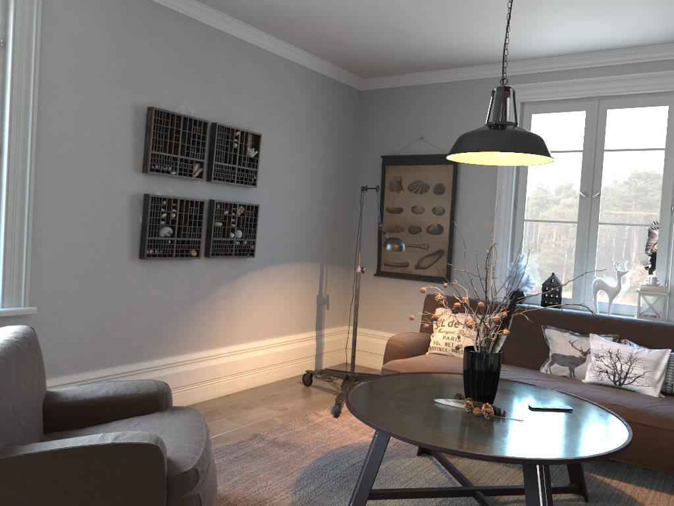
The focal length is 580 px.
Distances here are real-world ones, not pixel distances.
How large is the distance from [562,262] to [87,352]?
3.51 meters

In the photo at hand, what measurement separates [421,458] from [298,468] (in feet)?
2.38

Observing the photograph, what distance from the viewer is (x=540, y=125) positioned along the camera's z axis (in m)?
4.74

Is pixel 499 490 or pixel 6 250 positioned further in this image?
pixel 6 250

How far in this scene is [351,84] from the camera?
18.1 ft

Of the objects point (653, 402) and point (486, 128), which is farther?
point (653, 402)

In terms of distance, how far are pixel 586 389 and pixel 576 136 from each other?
210 cm

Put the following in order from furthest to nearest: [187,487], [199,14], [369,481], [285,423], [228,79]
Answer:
[228,79] > [199,14] > [285,423] > [369,481] > [187,487]

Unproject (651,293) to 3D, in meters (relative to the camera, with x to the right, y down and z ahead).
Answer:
(2.19, 0.31, 4.07)

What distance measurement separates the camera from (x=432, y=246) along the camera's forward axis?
5193 millimetres

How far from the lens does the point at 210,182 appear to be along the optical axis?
13.7ft

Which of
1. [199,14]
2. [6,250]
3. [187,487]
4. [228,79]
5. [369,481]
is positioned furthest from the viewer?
[228,79]

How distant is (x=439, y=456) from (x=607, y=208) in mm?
2432

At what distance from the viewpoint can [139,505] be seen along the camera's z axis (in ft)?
6.33

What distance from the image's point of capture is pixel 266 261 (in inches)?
186

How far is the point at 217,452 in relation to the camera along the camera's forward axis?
125 inches

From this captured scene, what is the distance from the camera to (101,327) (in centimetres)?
353

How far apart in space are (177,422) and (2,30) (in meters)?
2.21

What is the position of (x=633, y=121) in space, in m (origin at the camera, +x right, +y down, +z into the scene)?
(2.21, -0.95, 4.36)

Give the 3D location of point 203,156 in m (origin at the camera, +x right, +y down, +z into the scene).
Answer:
(-0.92, -0.64, 4.03)

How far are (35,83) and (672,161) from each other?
416 cm

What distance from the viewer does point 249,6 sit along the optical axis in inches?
153

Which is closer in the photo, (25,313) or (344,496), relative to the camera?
(344,496)
